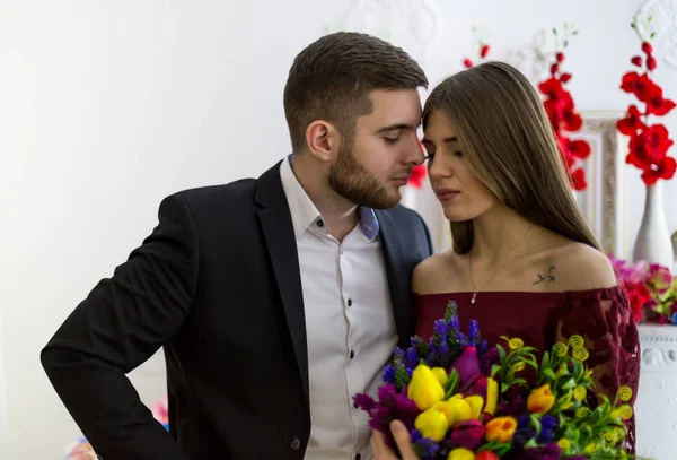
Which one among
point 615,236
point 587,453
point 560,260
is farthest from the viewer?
point 615,236

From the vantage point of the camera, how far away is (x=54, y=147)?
149 inches

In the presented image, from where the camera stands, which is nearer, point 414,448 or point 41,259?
point 414,448

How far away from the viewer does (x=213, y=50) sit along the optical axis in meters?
3.73

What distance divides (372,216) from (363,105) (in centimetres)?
33

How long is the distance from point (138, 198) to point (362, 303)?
6.61 ft

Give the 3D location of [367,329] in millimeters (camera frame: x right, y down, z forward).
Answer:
(77, 265, 2088)

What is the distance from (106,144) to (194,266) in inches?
82.4

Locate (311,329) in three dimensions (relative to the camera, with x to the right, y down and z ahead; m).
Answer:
(-0.07, 0.26, 2.02)

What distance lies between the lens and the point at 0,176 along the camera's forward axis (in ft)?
12.5

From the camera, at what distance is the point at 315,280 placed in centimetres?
208

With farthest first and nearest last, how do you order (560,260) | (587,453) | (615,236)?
(615,236) → (560,260) → (587,453)

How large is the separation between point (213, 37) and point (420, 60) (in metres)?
0.99

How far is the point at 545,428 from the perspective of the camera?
51.1 inches

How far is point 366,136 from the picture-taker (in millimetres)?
2092

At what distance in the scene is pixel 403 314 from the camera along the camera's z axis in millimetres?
2152

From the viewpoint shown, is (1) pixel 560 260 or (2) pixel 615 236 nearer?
(1) pixel 560 260

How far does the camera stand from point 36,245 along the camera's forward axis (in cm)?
383

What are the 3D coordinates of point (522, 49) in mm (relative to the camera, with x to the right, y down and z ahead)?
(829, -811, 3510)

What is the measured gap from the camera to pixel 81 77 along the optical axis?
375 cm

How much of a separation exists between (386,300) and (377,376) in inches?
8.6

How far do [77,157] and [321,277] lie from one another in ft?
7.01

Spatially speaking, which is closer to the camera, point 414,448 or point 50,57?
point 414,448
